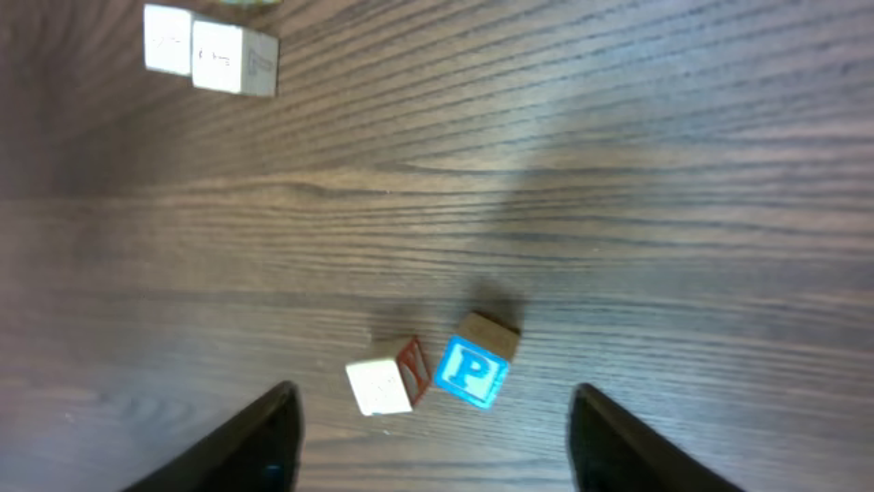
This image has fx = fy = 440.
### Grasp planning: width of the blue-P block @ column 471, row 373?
Around 2.9 centimetres, I'd say.

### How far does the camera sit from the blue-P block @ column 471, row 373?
Close to 20.4 centimetres.

